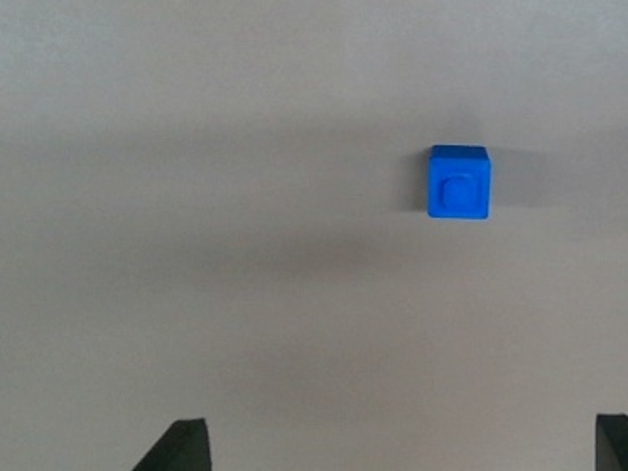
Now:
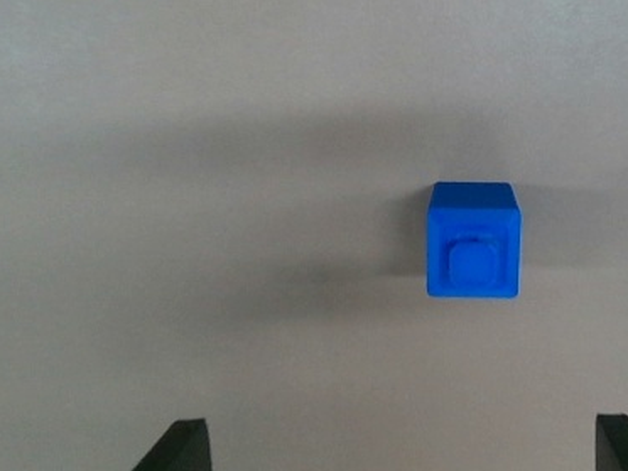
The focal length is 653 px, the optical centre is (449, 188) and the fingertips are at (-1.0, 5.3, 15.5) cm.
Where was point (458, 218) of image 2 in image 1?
[449, 165]
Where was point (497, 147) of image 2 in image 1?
[476, 121]
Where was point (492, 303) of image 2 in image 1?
[471, 224]
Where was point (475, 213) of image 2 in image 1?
[461, 161]
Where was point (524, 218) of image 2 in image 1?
[493, 168]
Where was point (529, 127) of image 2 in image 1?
[498, 107]
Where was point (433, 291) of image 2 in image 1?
[431, 213]
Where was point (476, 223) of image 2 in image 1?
[461, 167]
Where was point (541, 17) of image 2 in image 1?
[507, 31]
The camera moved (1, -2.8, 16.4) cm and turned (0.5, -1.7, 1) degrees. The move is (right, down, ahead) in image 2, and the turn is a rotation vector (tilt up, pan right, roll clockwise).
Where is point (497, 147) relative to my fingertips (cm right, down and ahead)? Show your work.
In image 1: (476, 121)
Lens distortion: small
Corrected for the turn = (476, 121) rotated by (-0.5, 1.7, -1) degrees = (494, 126)
Shift in y = 126 − 147 = -21 px
Pixels from centre = 126 − 188 = -62 px
Depth = (focal length × move down − pixels from centre × move ahead) / shift = (653 × (-2.8) − (-62) × 16.4) / (-21) = (-1828.4 − (-1016.8)) / (-21) = -811.6 / (-21) = 38.6 cm
Right of the camera = (x − centre x) × depth / focal length = (497 − 449) × 38.6 / 653 = 2.8 cm
Down from the camera = (y − centre y) × depth / focal length = (147 − 188) × 38.6 / 653 = -2.4 cm
From the fingertips = (right, down, depth) − fingertips = (2.8, -2.4, 38.6) − (-1.0, 5.3, 15.5) = (3.8, -7.7, 23.1) cm
Is that point where the fingertips would close? no
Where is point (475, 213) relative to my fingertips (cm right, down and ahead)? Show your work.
In image 1: (461, 161)
Lens distortion: small
Corrected for the turn = (461, 161) rotated by (-0.5, 1.7, -1) degrees = (480, 166)
Shift in y = 166 − 213 = -47 px
Pixels from centre = 166 − 188 = -22 px
Depth = (focal length × move down − pixels from centre × move ahead) / shift = (653 × (-2.8) − (-22) × 16.4) / (-47) = (-1828.4 − (-360.8)) / (-47) = -1467.6 / (-47) = 31.2 cm
Right of the camera = (x − centre x) × depth / focal length = (475 − 449) × 31.2 / 653 = 1.2 cm
Down from the camera = (y − centre y) × depth / focal length = (213 − 188) × 31.2 / 653 = 1.2 cm
From the fingertips = (right, down, depth) − fingertips = (1.2, 1.2, 31.2) − (-1.0, 5.3, 15.5) = (2.2, -4.1, 15.7) cm
Is that point where the fingertips would close? no
